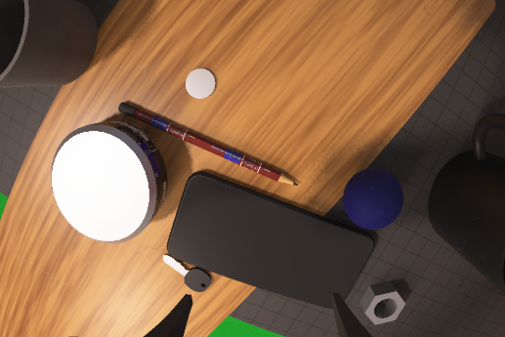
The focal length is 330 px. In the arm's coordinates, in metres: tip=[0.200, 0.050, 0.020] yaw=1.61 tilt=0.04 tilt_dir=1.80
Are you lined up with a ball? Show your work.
Ball: at (373, 198)
Going straight down, the gripper lands at: (261, 225)
Offset right in the picture ≈ 0.071 m
Offset up in the picture ≈ 0.028 m
Picture right, in the arm's axes = (cos(yaw), sin(yaw)) = (cos(1.61), sin(1.61)) = (-0.039, 0.999)
Picture up, in the arm's axes = (-sin(yaw), cos(yaw)) = (-0.999, -0.039)
Move = offset right × picture right + offset up × picture up = 0.071 × (-0.039, 0.999) + 0.028 × (-0.999, -0.039) = (-0.031, 0.070) m
New position = tip + move = (0.200, 0.050) + (-0.031, 0.070) = (0.169, 0.120) m
Length of the move = √((-0.031)² + 0.070²) = 0.077 m
Lined up (within 0.02 m)? 0.077 ≥ 0.02, so no
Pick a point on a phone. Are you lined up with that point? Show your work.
Phone: at (266, 241)
Going straight down, the gripper lands at: (261, 225)
Offset right in the picture ≈ 0.002 m
Offset up in the picture ≈ -0.013 m
Picture right, in the arm's axes = (cos(yaw), sin(yaw)) = (cos(1.61), sin(1.61)) = (-0.039, 0.999)
Picture up, in the arm's axes = (-sin(yaw), cos(yaw)) = (-0.999, -0.039)
Move = offset right × picture right + offset up × picture up = 0.002 × (-0.039, 0.999) + (-0.013) × (-0.999, -0.039) = (0.013, 0.003) m
New position = tip + move = (0.200, 0.050) + (0.013, 0.003) = (0.213, 0.053) m
Length of the move = √(0.013² + 0.003²) = 0.013 m
Lined up (within 0.02 m)? 0.013 < 0.02, so yes
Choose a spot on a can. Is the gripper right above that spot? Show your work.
Can: at (108, 181)
Going straight down, the gripper lands at: (261, 225)
Offset right in the picture ≈ -0.099 m
Offset up in the picture ≈ 0.044 m
Picture right, in the arm's axes = (cos(yaw), sin(yaw)) = (cos(1.61), sin(1.61)) = (-0.039, 0.999)
Picture up, in the arm's axes = (-sin(yaw), cos(yaw)) = (-0.999, -0.039)
Move = offset right × picture right + offset up × picture up = -0.099 × (-0.039, 0.999) + 0.044 × (-0.999, -0.039) = (-0.040, -0.101) m
New position = tip + move = (0.200, 0.050) + (-0.040, -0.101) = (0.160, -0.051) m
Length of the move = √((-0.040)² + (-0.101)²) = 0.109 m
Lined up (within 0.02 m)? 0.109 ≥ 0.02, so no
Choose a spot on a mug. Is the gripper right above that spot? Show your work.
Mug: at (493, 207)
Going straight down, the gripper lands at: (261, 225)
Offset right in the picture ≈ 0.140 m
Offset up in the picture ≈ 0.030 m
Picture right, in the arm's axes = (cos(yaw), sin(yaw)) = (cos(1.61), sin(1.61)) = (-0.039, 0.999)
Picture up, in the arm's axes = (-sin(yaw), cos(yaw)) = (-0.999, -0.039)
Move = offset right × picture right + offset up × picture up = 0.140 × (-0.039, 0.999) + 0.030 × (-0.999, -0.039) = (-0.035, 0.139) m
New position = tip + move = (0.200, 0.050) + (-0.035, 0.139) = (0.165, 0.189) m
Length of the move = √((-0.035)² + 0.139²) = 0.143 m
Lined up (within 0.02 m)? 0.143 ≥ 0.02, so no
